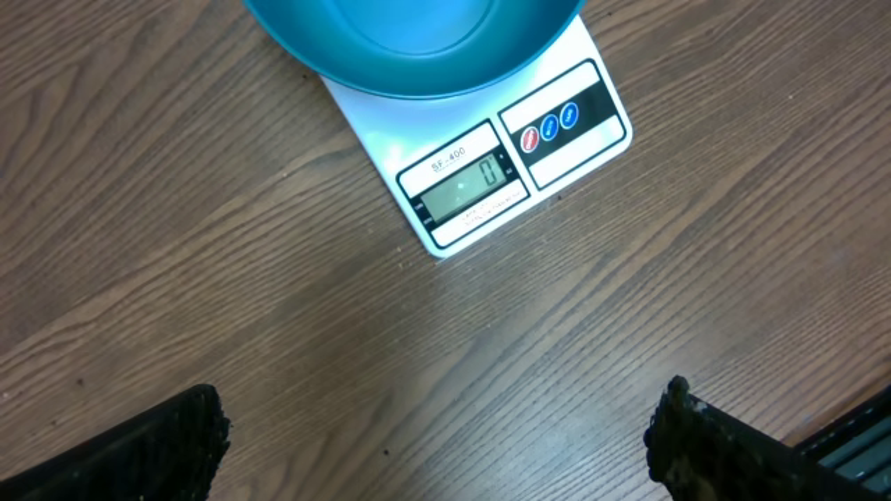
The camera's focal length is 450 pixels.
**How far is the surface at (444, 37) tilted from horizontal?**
1°

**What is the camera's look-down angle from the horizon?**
83°

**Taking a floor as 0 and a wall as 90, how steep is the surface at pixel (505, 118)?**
7°

